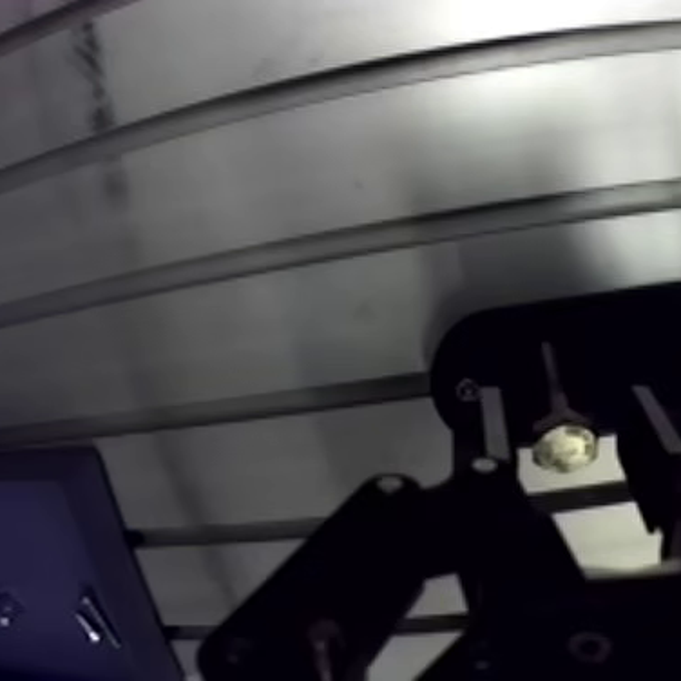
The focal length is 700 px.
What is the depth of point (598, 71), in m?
0.19
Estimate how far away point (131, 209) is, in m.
0.21
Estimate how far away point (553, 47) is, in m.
0.20
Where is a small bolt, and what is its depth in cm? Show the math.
Location: (564, 450)
Edge pixels: (533, 448), (596, 448)
Size in the image = 596 - 533 = 63 px
Actual size: about 1.7 cm
Depth = focal length * actual size / size in the image = 700 * 1.7 / 63 = 18.9 cm
